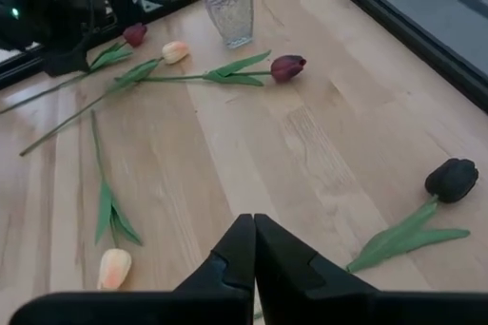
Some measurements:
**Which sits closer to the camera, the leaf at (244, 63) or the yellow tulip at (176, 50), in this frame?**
leaf

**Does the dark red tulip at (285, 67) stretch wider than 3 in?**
no

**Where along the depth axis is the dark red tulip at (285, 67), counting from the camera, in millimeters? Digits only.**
416

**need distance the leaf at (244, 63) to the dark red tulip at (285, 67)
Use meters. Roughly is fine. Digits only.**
0.06

